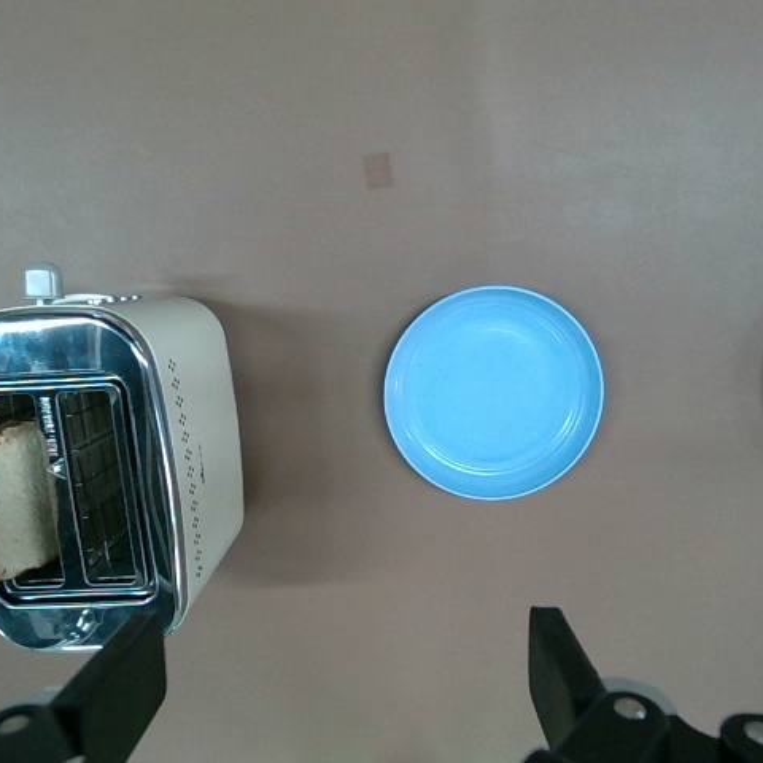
Input: Which way should the gripper drift, right or left, to steer clear of the toaster?
Output: Right
Input: Say the toaster is blown leftward. Does it drift toward the edge or the middle of the image?
Output: The edge
